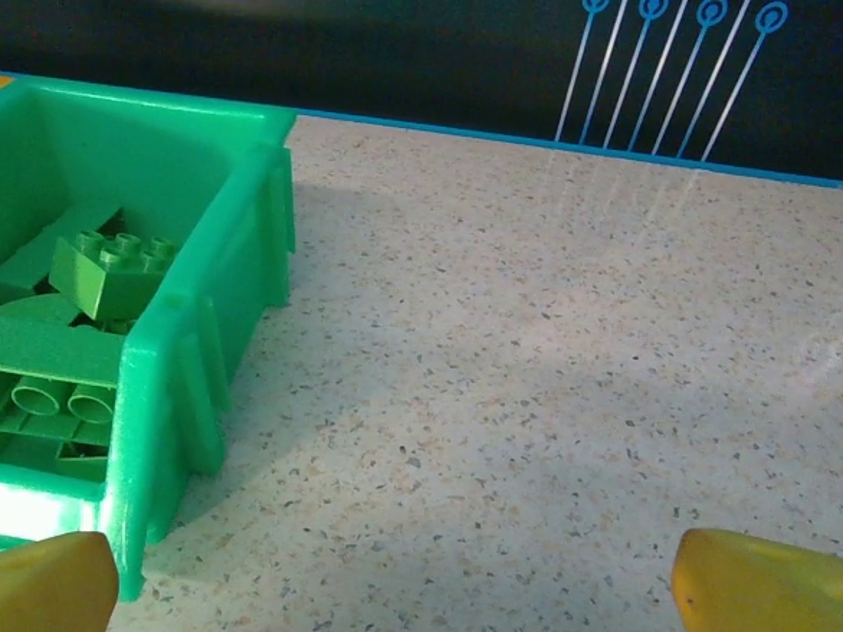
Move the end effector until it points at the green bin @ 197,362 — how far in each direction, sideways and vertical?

52 millimeters to the left, 3 millimeters up

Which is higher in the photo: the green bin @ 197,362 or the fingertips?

the green bin @ 197,362

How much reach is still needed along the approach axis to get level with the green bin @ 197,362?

65 millimeters

